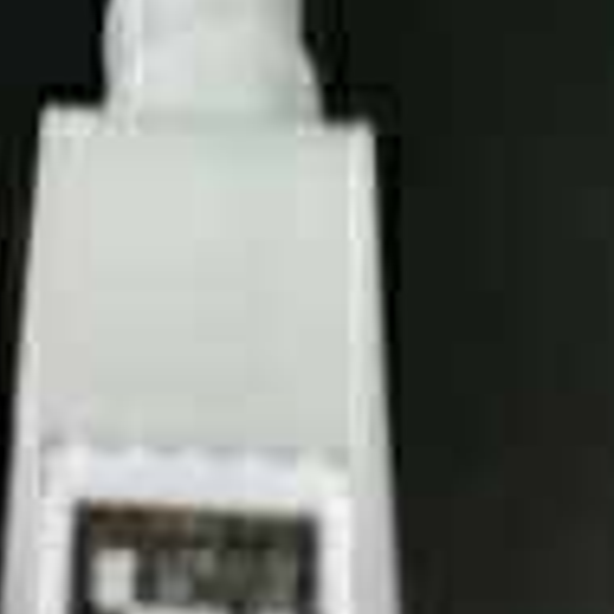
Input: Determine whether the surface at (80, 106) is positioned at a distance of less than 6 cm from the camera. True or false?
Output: false
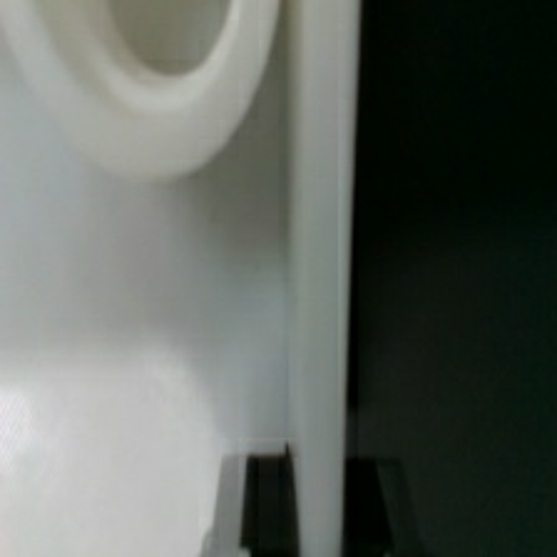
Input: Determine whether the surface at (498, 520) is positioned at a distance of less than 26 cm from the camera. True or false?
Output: true
